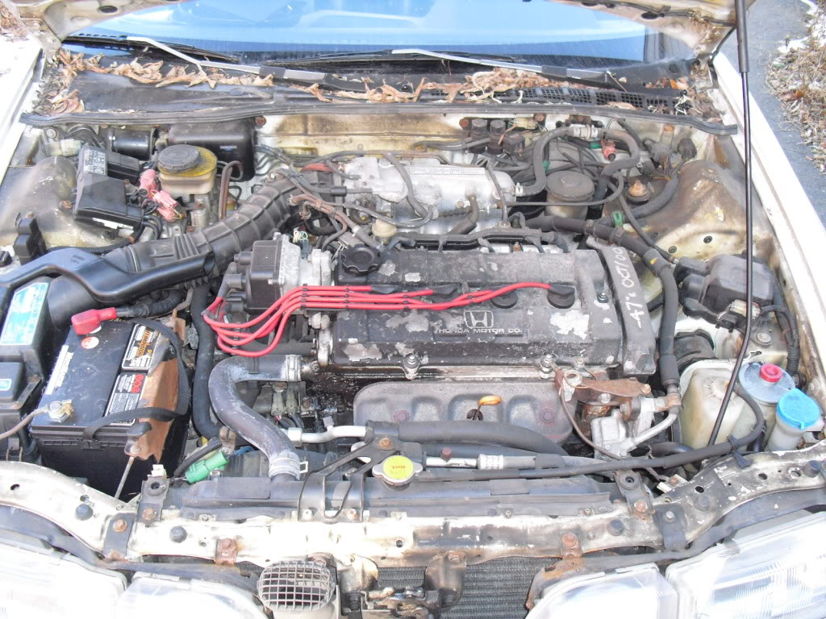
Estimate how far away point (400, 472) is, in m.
1.021
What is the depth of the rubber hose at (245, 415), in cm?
113.5
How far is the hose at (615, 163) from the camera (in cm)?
146.0
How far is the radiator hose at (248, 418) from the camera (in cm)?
113.5
